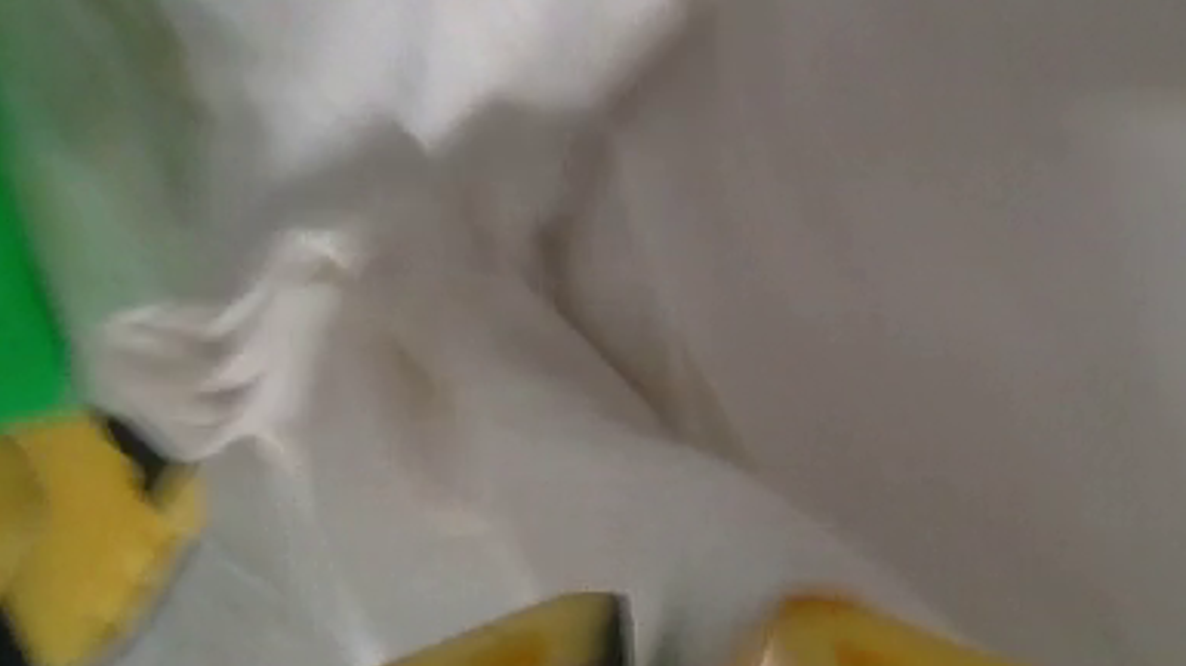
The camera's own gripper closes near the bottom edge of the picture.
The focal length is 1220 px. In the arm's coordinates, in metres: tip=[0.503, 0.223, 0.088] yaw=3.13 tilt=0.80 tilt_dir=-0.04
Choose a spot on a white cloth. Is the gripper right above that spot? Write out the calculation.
White cloth: pixel (971, 235)
Going straight down, the gripper lands at: (1136, 321)
Gap right in the image: about -0.022 m
Gap up in the image: about 0.004 m
Image right, in the arm's axes = (cos(yaw), sin(yaw)) = (cos(3.13), sin(3.13)) = (-1.000, 0.012)
Image up, in the arm's axes = (-sin(yaw), cos(yaw)) = (-0.012, -1.000)
Move = gap right * image right + gap up * image up = -0.022 * (-1.000, 0.012) + 0.004 * (-0.012, -1.000) = (0.022, -0.004) m
New position = tip + move = (0.503, 0.223) + (0.022, -0.004) = (0.525, 0.219) m
Distance to move = sqrt(0.022^2 + (-0.004)^2) = 0.022 m
Lined up (within 0.02 m)? 0.022 >= 0.02, so no
